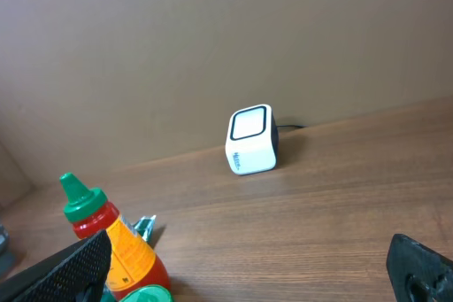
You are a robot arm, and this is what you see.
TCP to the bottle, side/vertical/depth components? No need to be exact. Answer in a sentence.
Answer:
Relative to the gripper's fingertips, the bottle is positioned 122 mm left, 185 mm down and 150 mm forward.
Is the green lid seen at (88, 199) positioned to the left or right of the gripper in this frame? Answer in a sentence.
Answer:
Relative to my fingers, the green lid seen at (88, 199) is on my left.
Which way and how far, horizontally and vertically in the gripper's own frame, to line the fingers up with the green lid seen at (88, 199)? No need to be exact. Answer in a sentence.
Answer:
To line the gripper up with the green lid seen at (88, 199) in its own frame, it should move 162 mm left and 100 mm down.
